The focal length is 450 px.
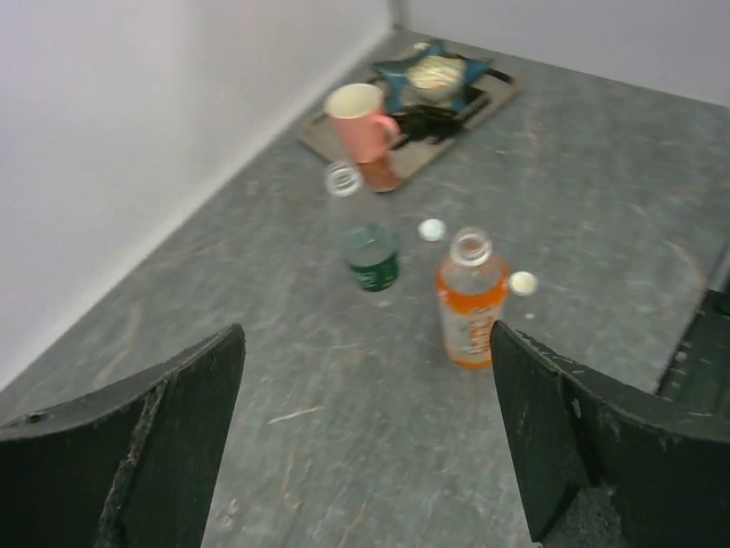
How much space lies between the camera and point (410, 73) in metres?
0.774

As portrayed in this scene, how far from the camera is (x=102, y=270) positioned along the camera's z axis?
0.709 metres

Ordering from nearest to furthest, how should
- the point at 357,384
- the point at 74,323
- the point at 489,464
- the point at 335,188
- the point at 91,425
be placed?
the point at 91,425, the point at 335,188, the point at 489,464, the point at 357,384, the point at 74,323

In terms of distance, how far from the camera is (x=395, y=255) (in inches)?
20.26

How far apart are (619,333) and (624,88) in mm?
444

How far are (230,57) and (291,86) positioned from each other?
143mm

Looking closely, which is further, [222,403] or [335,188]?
[335,188]

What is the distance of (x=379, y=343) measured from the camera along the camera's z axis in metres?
0.567

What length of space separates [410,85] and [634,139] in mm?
366

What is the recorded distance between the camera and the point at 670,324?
50.9cm

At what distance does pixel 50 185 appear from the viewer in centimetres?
59.9

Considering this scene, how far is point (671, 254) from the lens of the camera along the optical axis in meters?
0.555

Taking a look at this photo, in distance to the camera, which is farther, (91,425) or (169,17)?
(169,17)

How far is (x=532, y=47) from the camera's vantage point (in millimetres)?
826

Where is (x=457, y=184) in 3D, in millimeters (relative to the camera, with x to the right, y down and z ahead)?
(132, -139, 680)

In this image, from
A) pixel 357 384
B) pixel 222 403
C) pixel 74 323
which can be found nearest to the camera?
pixel 222 403

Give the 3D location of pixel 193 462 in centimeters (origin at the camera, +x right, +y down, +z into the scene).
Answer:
(-4.4, 4.6, 10.9)

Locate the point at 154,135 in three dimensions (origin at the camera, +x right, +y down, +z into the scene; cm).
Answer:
(-33.2, -21.5, 68.0)

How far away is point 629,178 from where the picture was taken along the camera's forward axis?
62.7 centimetres

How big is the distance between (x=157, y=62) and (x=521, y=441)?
0.714 metres

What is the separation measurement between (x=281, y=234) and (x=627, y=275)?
19.07 inches

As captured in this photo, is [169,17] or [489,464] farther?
[169,17]

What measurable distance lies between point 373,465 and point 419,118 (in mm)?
552
